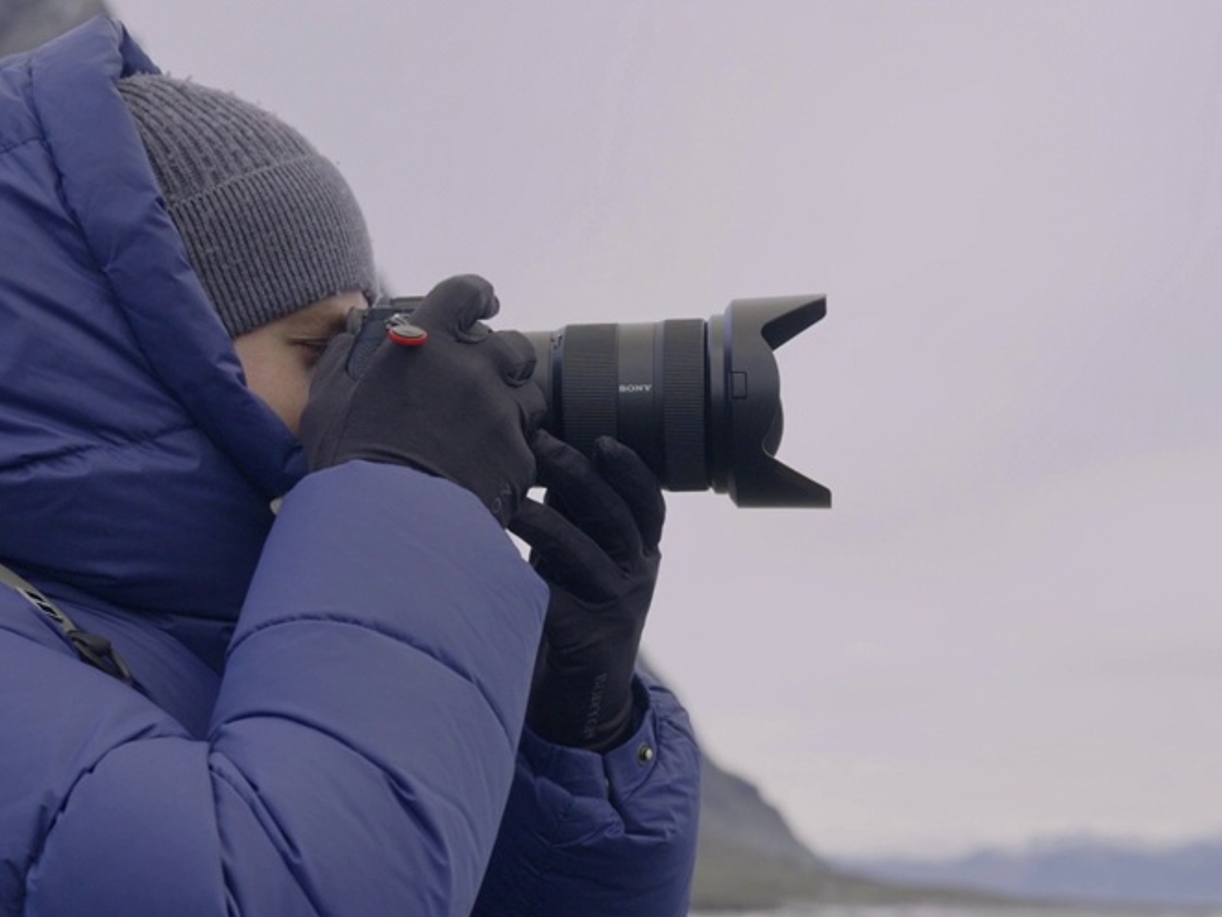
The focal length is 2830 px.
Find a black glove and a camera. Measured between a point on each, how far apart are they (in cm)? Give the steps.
Black glove: at (592, 586), depth ≈ 137.9 cm
Camera: at (675, 391), depth ≈ 141.8 cm
Offset in the image plane ≈ 10.6 cm
Depth offset = 141.8 − 137.9 = 3.9 cm
Distance = √(offset in the image plane² + depth offset²) = √(10.6² + 3.9²) = 11.3 cm
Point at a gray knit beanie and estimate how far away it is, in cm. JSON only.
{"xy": [248, 202], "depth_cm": 131.6}
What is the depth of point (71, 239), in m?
1.218
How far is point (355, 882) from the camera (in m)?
1.097
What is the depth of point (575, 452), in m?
1.367
